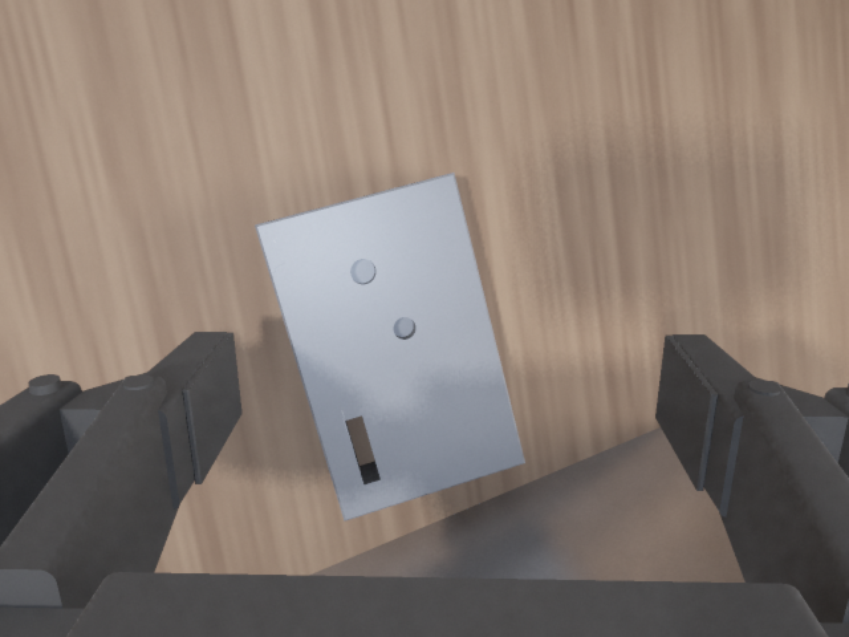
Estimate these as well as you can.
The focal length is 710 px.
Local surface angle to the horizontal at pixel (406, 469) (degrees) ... 0°
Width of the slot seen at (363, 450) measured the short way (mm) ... 4 mm
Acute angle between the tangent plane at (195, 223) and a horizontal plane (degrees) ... 0°
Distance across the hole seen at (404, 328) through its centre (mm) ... 5 mm
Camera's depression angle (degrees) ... 77°
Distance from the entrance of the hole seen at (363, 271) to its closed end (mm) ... 3 mm
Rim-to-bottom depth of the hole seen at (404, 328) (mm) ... 4 mm
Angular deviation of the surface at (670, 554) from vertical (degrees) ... 0°
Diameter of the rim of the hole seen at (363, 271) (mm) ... 6 mm
